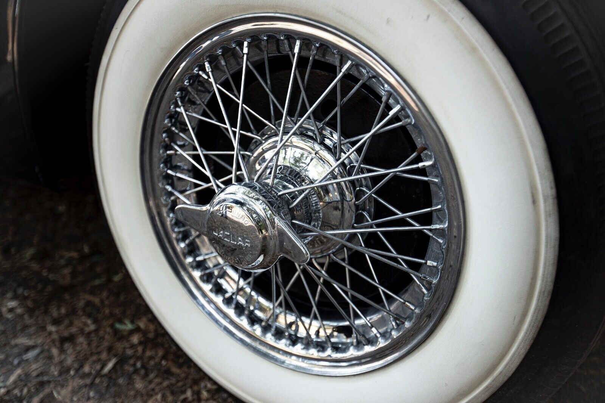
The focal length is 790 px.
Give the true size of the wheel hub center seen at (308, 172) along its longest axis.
I'd guess 16.3 cm.
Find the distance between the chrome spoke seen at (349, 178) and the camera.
Looks like 85.7 cm.
